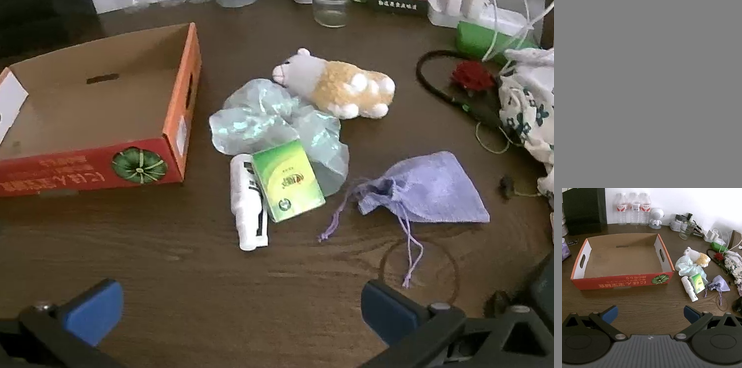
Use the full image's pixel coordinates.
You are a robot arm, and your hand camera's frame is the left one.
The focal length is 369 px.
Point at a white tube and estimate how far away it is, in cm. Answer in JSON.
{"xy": [249, 205], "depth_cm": 32.9}
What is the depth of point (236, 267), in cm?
32.2
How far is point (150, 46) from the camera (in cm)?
48.1
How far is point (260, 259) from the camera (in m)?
0.32
